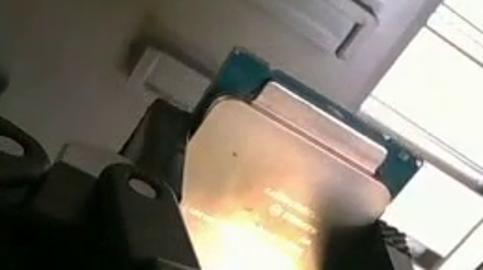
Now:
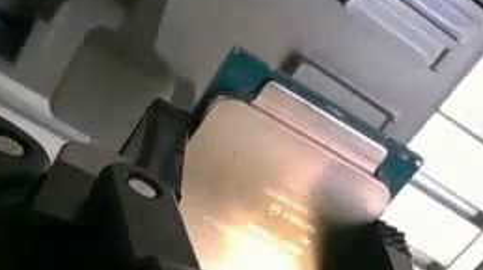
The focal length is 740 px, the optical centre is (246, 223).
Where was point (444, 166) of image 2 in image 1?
hidden
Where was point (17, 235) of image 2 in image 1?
on the gripper
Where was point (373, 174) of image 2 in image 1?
moved
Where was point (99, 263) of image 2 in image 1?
on the gripper
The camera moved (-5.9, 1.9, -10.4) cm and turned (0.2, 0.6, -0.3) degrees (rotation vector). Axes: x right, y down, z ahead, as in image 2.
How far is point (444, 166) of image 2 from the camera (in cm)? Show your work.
Same point in image 1: hidden, so can't triangulate
Depth ≈ 39.5 cm
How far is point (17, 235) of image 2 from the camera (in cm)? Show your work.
Same point in image 1: it moves with the camera, so can't triangulate
Depth ≈ 10.2 cm
